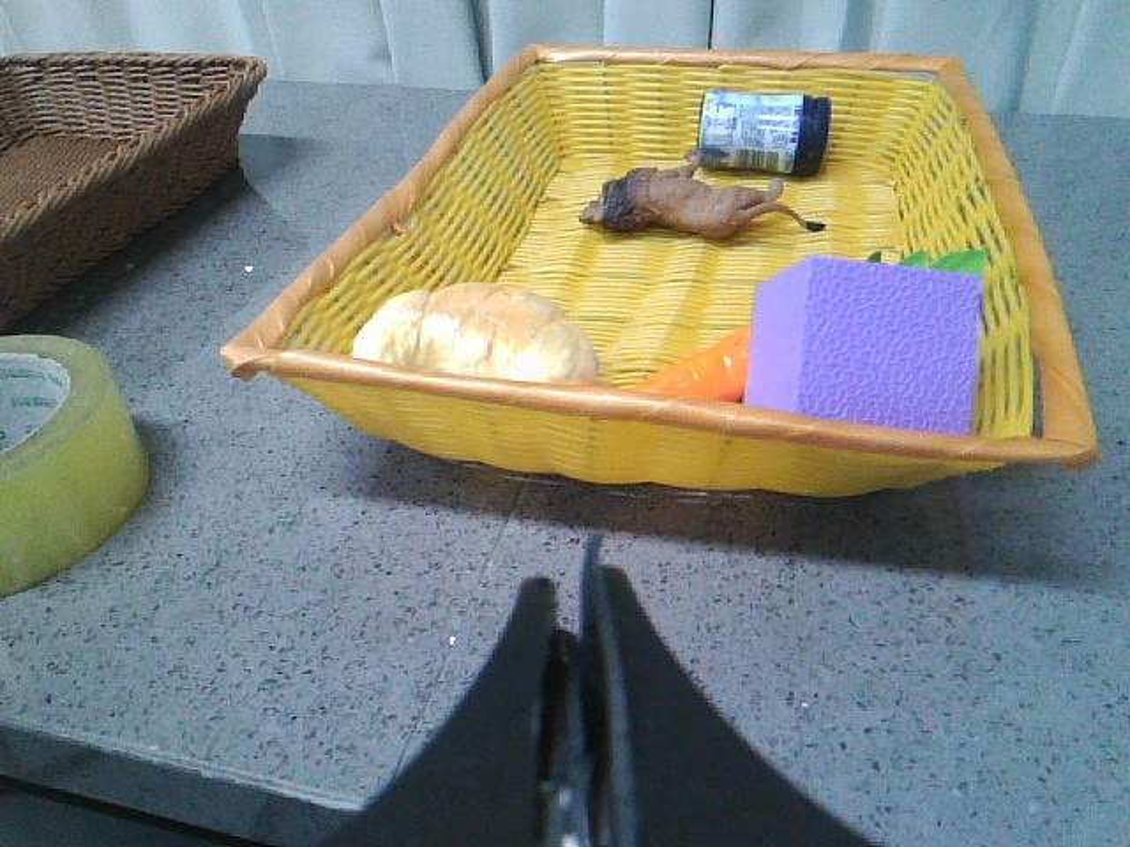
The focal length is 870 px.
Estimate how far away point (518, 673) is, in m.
0.087
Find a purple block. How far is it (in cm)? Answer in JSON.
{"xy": [869, 343], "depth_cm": 29.1}
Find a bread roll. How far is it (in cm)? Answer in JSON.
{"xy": [465, 327], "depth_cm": 33.9}
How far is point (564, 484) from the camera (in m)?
0.355
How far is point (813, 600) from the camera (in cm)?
30.3
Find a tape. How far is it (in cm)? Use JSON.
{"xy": [73, 457], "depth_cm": 32.3}
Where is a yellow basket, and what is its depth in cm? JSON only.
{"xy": [915, 177], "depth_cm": 51.2}
